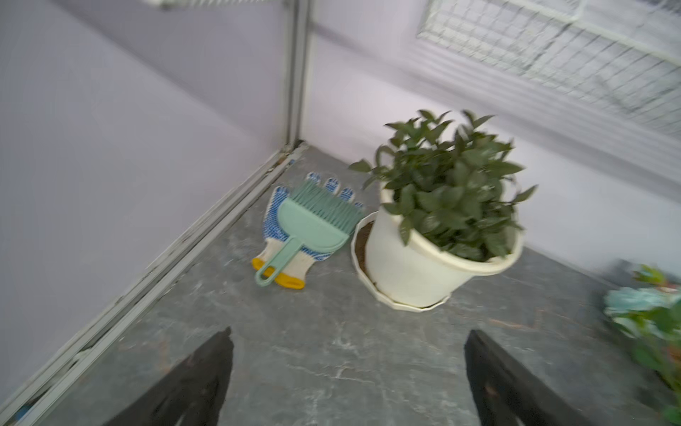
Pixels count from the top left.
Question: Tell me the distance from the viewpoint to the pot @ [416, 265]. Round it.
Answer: 10in

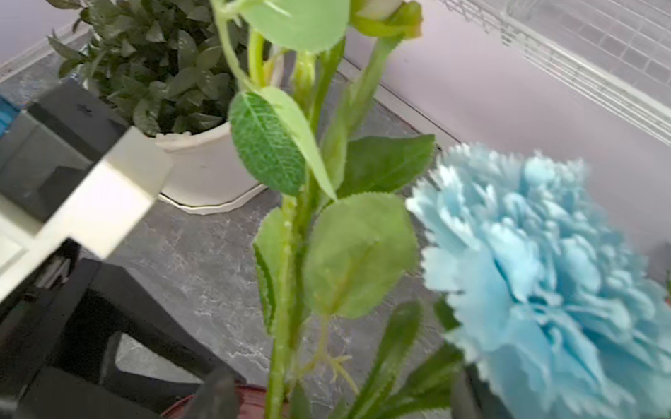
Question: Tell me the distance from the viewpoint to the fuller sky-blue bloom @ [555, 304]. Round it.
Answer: 3in

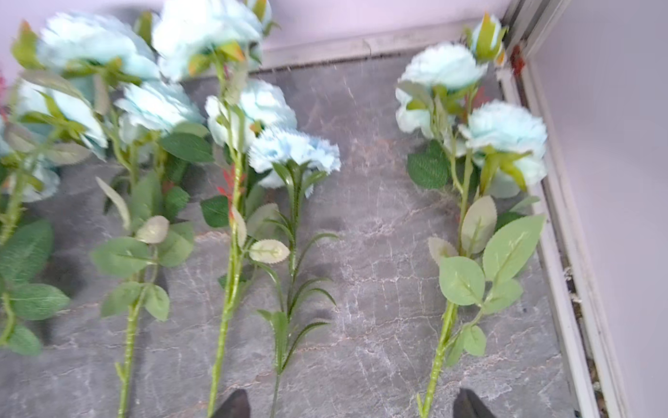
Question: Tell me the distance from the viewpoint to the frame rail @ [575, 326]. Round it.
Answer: 10in

